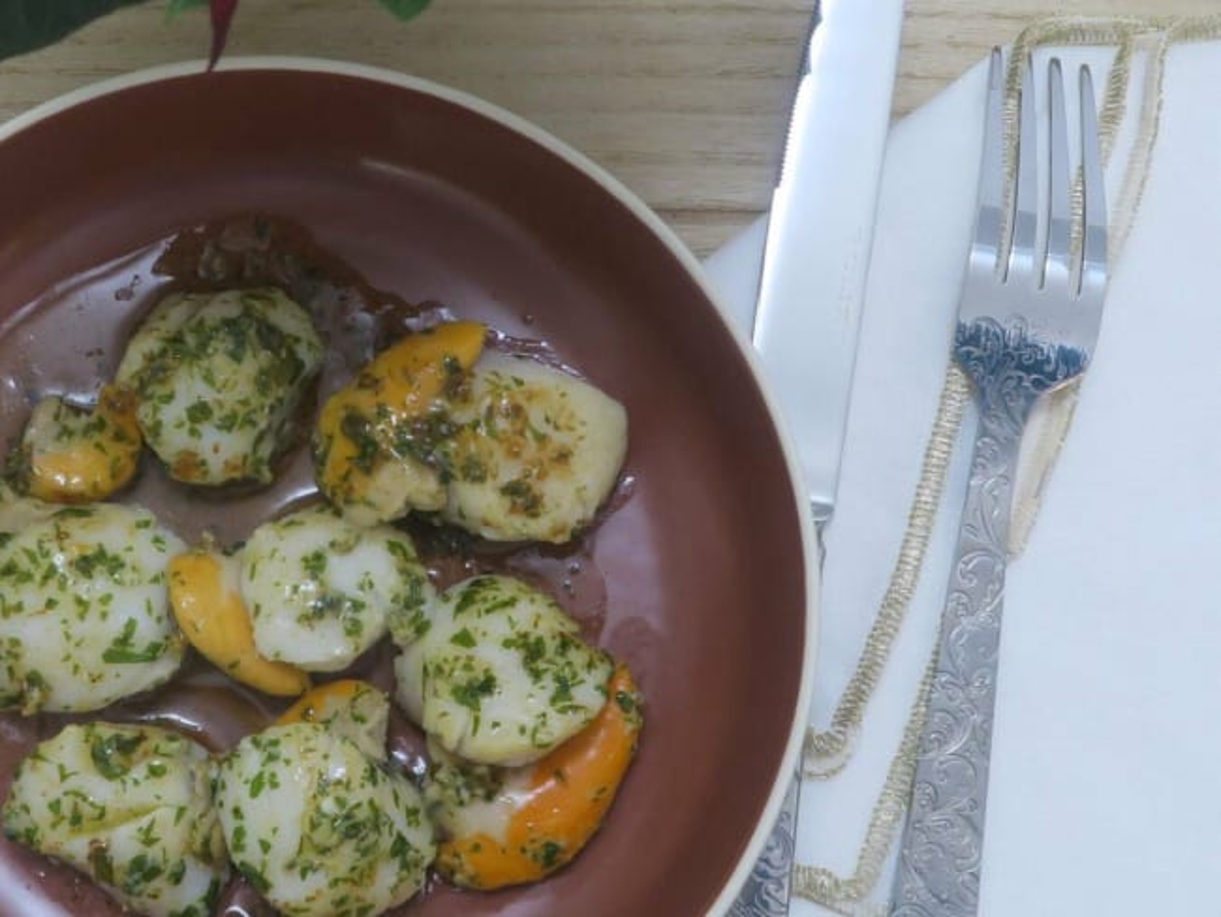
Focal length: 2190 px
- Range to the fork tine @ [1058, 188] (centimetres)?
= 41.4
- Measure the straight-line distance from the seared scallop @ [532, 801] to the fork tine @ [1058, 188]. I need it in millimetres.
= 151
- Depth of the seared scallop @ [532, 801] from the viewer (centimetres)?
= 38.8
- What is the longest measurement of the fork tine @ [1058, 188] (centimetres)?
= 4.4
